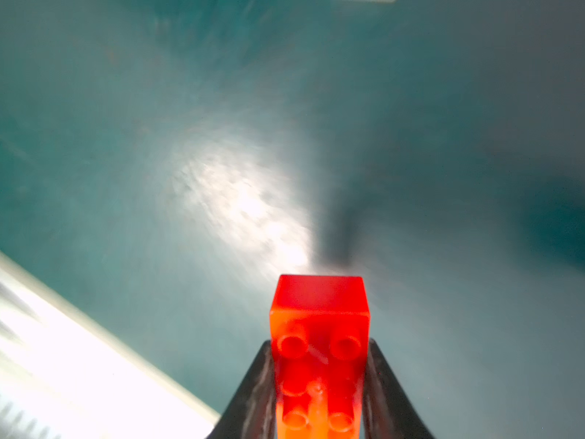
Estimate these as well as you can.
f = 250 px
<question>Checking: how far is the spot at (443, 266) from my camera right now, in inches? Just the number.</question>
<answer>5.8</answer>
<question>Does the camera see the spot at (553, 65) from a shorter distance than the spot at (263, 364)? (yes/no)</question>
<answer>no</answer>
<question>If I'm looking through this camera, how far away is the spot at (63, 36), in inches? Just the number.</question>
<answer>5.3</answer>
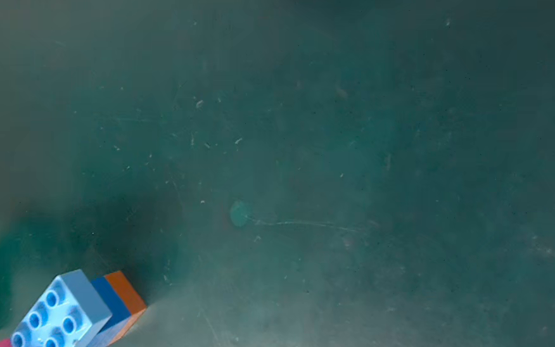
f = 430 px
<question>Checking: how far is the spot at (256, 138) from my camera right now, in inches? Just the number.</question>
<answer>10.8</answer>
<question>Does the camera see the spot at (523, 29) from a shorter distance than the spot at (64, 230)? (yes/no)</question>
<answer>yes</answer>
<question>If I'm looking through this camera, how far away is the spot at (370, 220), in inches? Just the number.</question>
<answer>10.2</answer>
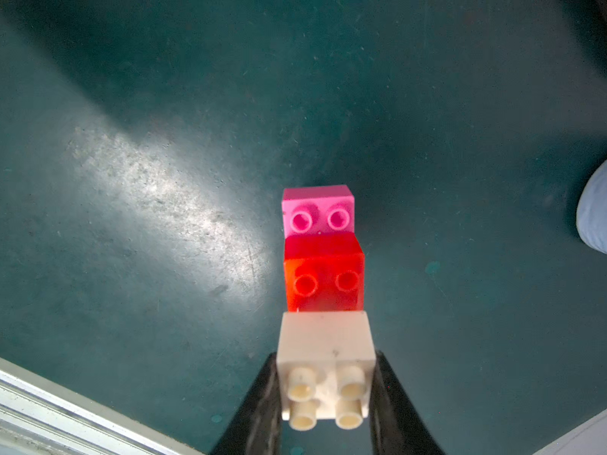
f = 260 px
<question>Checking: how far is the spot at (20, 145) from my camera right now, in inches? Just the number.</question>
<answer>7.6</answer>
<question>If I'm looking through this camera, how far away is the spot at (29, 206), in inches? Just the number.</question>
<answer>8.2</answer>
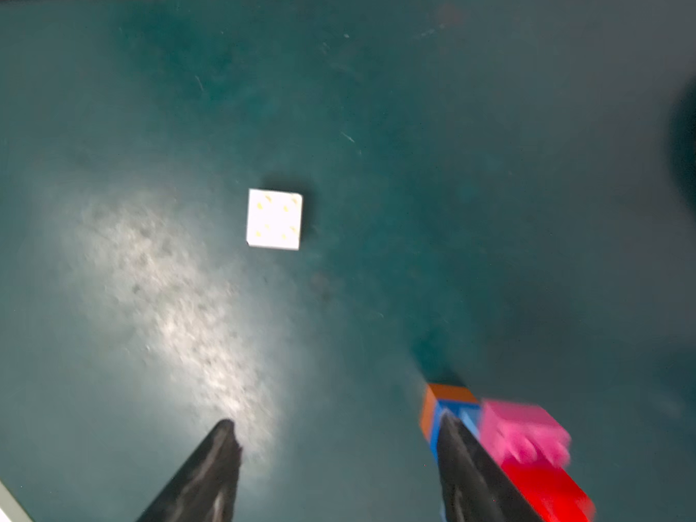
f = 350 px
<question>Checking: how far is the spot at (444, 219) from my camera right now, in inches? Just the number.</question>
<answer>9.9</answer>
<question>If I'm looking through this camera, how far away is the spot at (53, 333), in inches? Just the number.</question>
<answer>9.1</answer>
